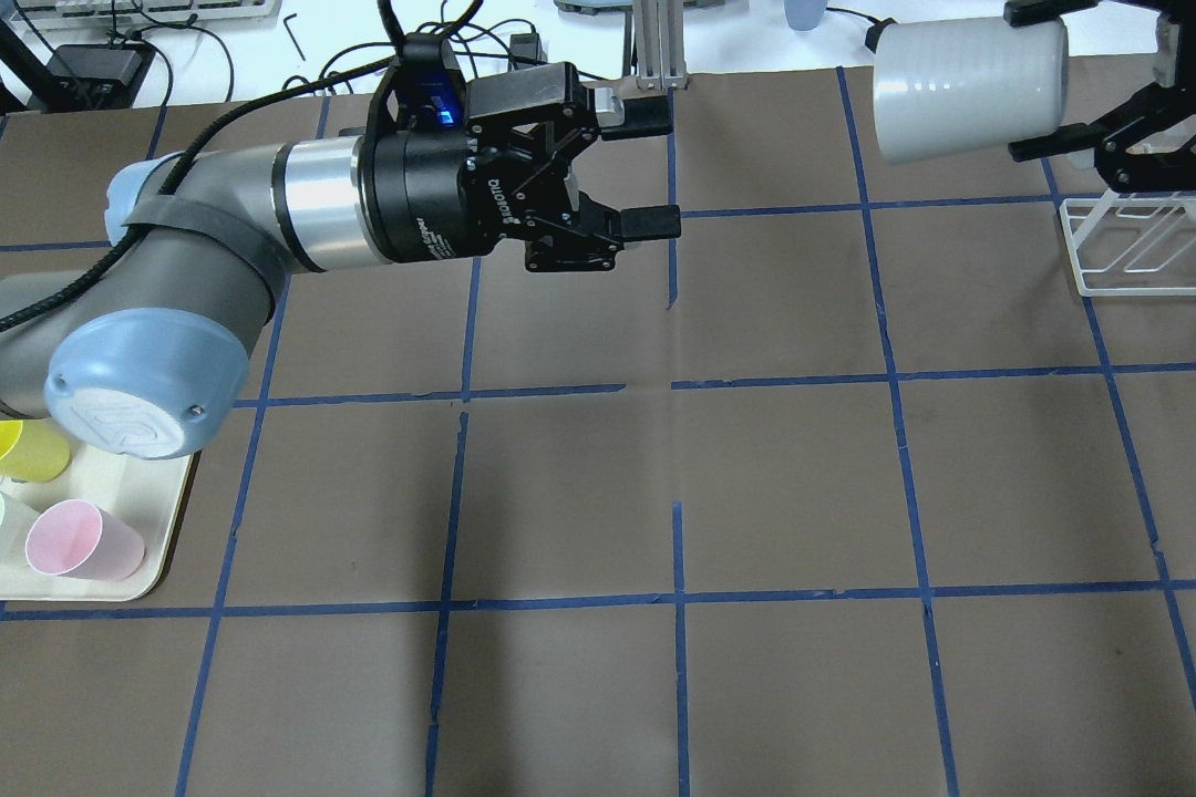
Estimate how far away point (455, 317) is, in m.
0.941
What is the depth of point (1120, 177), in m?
0.394
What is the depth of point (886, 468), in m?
0.830
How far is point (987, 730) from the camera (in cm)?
71.9
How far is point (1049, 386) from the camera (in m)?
0.859
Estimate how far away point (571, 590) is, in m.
0.794
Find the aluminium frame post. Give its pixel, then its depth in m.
(660, 30), 0.978 m
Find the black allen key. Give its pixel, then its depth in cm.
(286, 21), 129.0 cm
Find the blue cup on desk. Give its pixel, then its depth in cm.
(803, 16), 118.9 cm
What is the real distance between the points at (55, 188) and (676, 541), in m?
0.982
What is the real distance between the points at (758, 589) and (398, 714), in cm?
37.3
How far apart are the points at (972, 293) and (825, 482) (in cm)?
29.7
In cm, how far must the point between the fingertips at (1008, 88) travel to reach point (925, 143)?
4.7
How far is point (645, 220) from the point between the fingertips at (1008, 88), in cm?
21.6
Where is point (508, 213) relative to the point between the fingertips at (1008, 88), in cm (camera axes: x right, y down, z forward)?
-26.6, 4.7, 6.7
